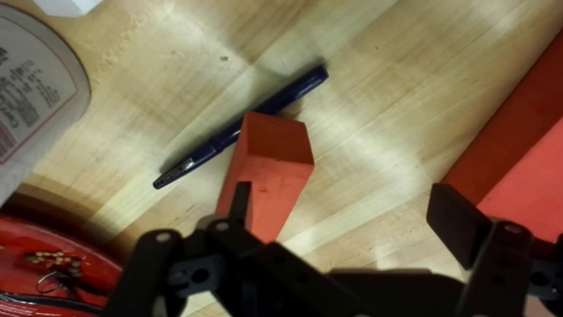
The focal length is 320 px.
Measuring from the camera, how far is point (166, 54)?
0.178 metres

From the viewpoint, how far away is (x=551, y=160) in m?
0.176

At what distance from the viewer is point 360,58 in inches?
7.05

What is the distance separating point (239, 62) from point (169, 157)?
87 mm

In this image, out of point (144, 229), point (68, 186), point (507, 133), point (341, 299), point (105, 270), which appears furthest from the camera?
point (105, 270)

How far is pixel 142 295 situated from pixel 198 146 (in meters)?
0.142

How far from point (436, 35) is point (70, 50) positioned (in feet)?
0.646

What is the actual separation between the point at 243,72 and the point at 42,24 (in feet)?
0.338

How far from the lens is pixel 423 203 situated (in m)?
0.254

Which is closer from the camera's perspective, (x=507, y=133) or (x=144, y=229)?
(x=507, y=133)

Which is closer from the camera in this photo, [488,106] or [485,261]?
[485,261]

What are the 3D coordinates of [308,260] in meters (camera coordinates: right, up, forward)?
(0.025, -0.095, 0.302)

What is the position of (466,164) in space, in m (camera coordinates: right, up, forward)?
(0.124, -0.004, 0.216)

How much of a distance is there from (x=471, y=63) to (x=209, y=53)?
0.478 ft

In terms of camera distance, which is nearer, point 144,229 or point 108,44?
point 108,44

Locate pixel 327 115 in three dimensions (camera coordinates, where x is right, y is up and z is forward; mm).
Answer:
(29, 27, 202)

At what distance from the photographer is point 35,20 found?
0.161 meters

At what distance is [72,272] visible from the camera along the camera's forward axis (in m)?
0.310

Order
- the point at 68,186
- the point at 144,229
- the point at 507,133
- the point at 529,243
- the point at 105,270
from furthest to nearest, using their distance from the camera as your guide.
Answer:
the point at 105,270
the point at 144,229
the point at 68,186
the point at 507,133
the point at 529,243

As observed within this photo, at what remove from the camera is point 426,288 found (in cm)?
8.9

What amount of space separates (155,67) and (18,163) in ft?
0.266

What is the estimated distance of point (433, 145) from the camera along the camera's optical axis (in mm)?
217

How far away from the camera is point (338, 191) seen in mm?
244
